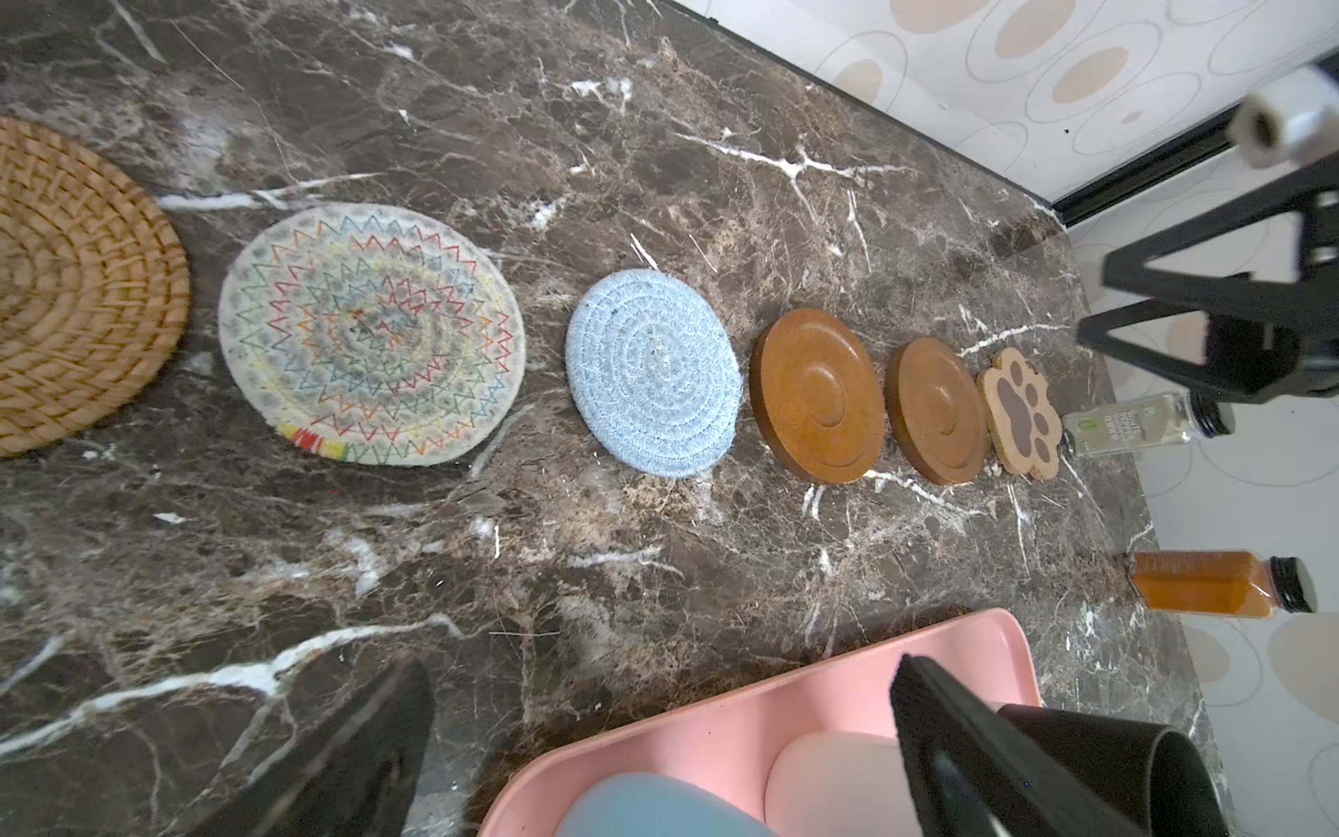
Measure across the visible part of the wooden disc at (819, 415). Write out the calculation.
Actual span ≈ 10.6 cm
Opposite edges: (799, 309), (833, 483)
Apparent span = sqrt((833 - 799)^2 + (483 - 309)^2) = 177 px
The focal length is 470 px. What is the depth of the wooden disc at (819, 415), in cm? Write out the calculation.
Distance = focal length * actual span / apparent span = 470 * 10.6 / 177 = 28.1 cm
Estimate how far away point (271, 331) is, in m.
0.170
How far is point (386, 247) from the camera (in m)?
0.196
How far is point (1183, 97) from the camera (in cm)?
50.5
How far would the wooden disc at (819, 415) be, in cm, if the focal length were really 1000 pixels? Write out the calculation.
Distance = focal length * actual span / apparent span = 1000 * 10.6 / 177 = 59.9 cm
